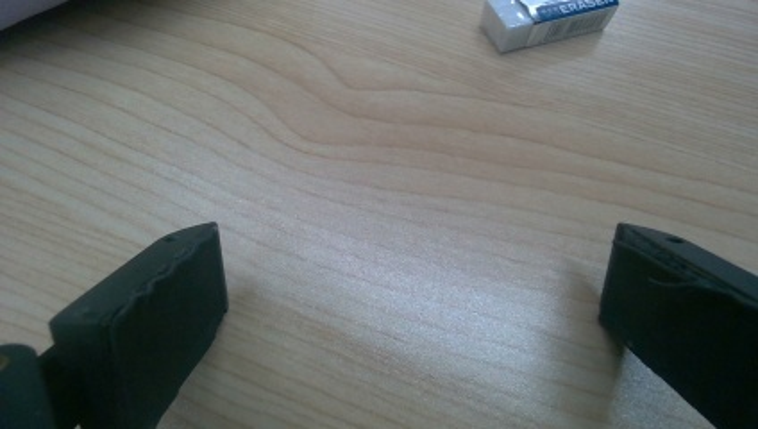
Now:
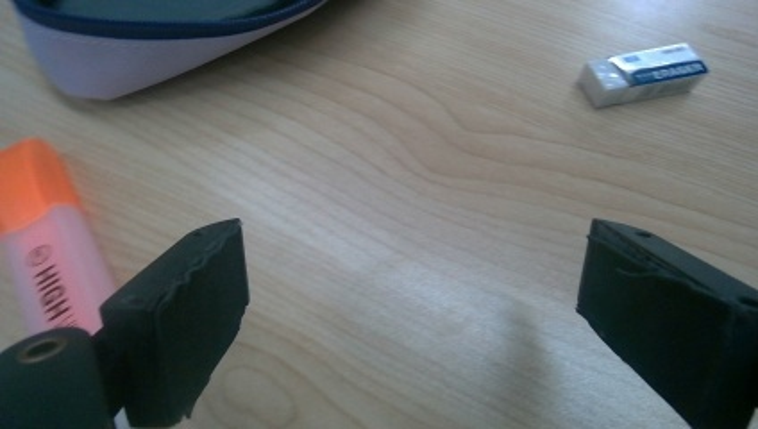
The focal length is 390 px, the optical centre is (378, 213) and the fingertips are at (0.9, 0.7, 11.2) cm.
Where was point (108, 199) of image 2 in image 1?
out of view
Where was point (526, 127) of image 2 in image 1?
[421, 80]
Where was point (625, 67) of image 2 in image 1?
[529, 2]
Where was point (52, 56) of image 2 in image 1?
out of view
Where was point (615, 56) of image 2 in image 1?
out of view
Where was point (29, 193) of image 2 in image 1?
out of view
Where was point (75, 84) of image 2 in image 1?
out of view
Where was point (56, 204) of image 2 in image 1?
out of view
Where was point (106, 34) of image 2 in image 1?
out of view
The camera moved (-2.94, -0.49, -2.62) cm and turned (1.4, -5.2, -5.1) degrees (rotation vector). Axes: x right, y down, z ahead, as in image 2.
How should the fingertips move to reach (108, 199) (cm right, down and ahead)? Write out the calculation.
In image 1: out of view, so can't triangulate
Estimated depth ≈ 14.8 cm
Right of the camera ≈ -10.4 cm
Down from the camera ≈ -0.6 cm
Offset = (right, down, depth) - fingertips = (-10.4, -0.6, 14.8) - (0.9, 0.7, 11.2) = (-11.3, -1.3, 3.6) cm
Between the fingers? no
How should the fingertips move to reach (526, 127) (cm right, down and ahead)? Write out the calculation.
In image 1: (421, 80)
Lens distortion: small
Corrected for the turn = (421, 80) rotated by (-1.4, 5.2, 5.1) degrees = (468, 95)
Shift in x = 468 - 526 = -58 px
Pixels from centre = 468 - 378 = 90 px
Depth = (focal length * move right - pixels from centre * move ahead) / shift = (390 * (-2.94) - 90 * (-2.62)) / (-58) = (-1146.6 - (-235.8)) / (-58) = -910.8 / (-58) = 15.7 cm
Right of the camera = (x - centre x) * depth / focal length = (526 - 378) * 15.7 / 390 = 6.0 cm
Down from the camera = (y - centre y) * depth / focal length = (127 - 213) * 15.7 / 390 = -3.5 cm
Offset = (right, down, depth) - fingertips = (6.0, -3.5, 15.7) - (0.9, 0.7, 11.2) = (5.1, -4.2, 4.5) cm
Between the fingers? no
